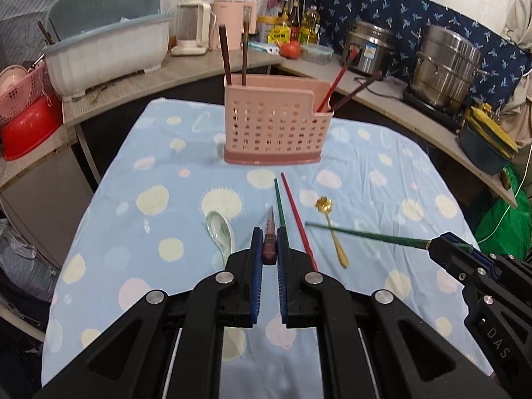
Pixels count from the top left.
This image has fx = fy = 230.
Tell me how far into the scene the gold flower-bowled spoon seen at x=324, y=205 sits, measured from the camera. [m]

0.345 m

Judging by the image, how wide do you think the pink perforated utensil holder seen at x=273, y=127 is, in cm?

18.0 cm

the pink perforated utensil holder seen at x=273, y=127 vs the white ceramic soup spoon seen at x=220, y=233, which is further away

the pink perforated utensil holder

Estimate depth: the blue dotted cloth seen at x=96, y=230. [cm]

25.1 cm

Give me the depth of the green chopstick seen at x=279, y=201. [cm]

34.9 cm

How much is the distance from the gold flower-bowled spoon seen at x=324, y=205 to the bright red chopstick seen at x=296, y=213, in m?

0.049 m

